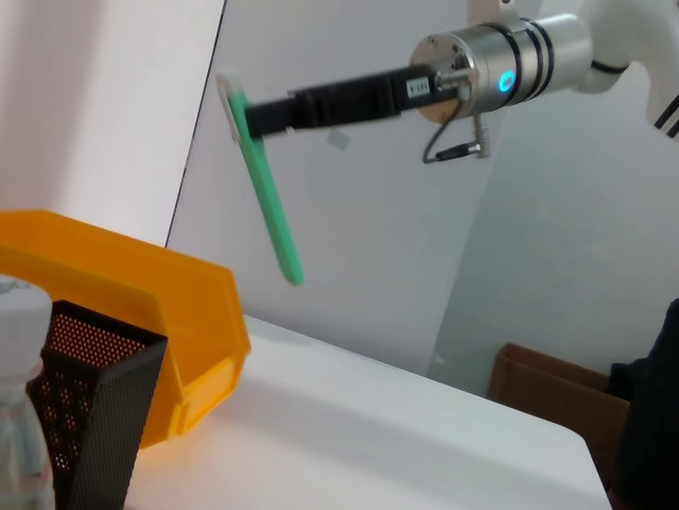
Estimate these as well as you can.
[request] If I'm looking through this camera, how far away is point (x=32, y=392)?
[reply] 312 millimetres
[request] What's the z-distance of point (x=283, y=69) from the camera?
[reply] 861 millimetres
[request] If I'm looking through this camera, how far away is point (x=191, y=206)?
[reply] 903 millimetres
